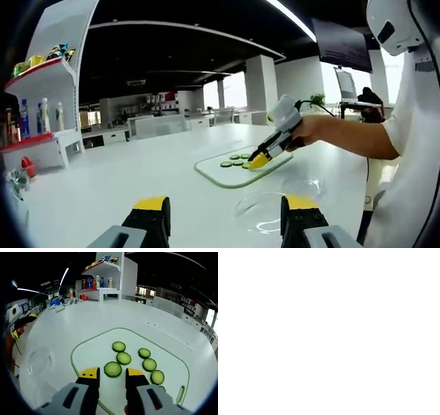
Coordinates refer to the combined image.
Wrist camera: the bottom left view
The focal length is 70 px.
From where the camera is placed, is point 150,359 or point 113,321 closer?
point 150,359

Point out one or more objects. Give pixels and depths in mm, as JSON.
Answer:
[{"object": "cutting board", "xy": [88, 350], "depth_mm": 162}]

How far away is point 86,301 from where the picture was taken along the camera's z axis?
0.82 metres

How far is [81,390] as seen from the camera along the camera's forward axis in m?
0.05

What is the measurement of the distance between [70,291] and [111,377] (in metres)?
1.29

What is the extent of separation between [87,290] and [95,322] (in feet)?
2.57

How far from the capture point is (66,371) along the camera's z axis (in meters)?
0.11

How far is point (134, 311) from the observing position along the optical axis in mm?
457

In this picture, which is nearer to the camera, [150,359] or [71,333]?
[150,359]

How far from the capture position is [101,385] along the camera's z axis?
9.6 centimetres

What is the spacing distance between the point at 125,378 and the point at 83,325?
0.800ft

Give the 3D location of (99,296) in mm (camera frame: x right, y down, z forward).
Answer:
(-158, -426, 725)

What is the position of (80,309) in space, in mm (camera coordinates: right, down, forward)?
(-254, -189, 487)

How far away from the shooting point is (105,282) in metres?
0.92

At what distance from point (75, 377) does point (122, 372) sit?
9.3 centimetres

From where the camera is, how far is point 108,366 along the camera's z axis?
12.6 cm

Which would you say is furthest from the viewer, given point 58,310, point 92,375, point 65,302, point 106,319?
point 65,302

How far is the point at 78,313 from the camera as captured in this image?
40.3 cm
